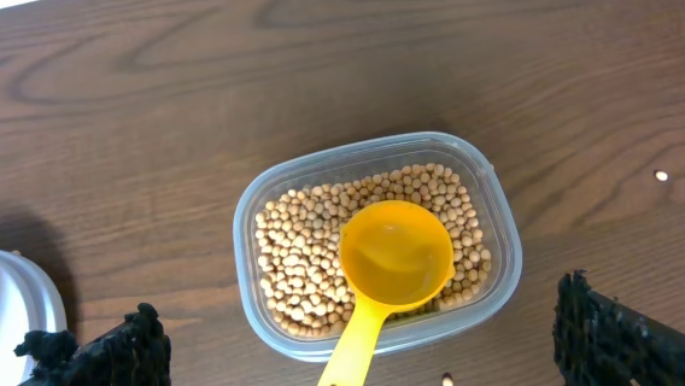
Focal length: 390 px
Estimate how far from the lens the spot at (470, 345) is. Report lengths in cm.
~26.9 centimeters
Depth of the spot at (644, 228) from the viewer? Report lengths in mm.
~290 millimeters
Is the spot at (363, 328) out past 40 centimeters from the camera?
No
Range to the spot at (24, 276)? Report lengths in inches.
~10.9 inches
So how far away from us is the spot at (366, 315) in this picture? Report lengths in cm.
~20.6 centimeters
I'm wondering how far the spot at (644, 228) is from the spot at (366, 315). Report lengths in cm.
~23.4 centimeters
